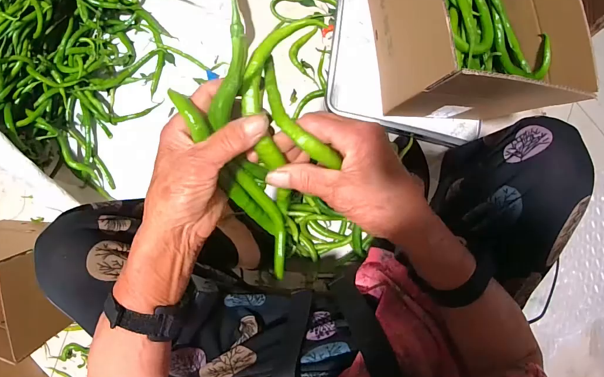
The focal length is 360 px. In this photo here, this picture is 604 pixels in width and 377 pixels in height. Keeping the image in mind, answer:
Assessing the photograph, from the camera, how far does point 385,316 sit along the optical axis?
1.239 ft

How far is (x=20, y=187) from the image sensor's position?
71.8 cm

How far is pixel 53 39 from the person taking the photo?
641 millimetres

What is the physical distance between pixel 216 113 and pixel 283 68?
1.522ft

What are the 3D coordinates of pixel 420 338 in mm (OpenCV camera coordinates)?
(136, 159, 356)

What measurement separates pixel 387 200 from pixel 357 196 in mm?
21

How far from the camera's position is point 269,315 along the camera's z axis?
462mm

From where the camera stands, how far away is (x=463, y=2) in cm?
39.3

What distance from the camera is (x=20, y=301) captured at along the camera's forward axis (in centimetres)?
44.1

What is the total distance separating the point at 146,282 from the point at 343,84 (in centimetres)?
46.5

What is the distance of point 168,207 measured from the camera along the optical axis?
0.812 ft

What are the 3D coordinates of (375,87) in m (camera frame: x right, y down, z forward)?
(0.132, -0.173, 0.601)

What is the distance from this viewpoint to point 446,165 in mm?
518

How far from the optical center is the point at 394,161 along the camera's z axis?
0.818ft

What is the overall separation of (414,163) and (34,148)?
31.35 inches

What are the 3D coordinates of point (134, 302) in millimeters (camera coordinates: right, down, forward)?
(-133, 93, 260)
